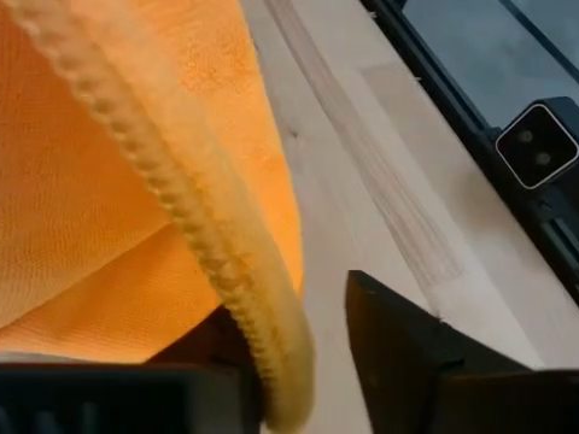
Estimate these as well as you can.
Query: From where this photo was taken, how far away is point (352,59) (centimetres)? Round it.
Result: 32 cm or so.
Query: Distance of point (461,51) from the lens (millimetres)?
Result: That's 1665 mm.
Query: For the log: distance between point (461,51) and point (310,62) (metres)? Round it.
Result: About 1.63 m apart.
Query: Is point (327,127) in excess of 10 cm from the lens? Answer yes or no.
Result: yes
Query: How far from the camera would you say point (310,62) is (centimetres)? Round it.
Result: Estimated at 31 cm.
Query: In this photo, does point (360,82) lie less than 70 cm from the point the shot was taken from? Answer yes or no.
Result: yes
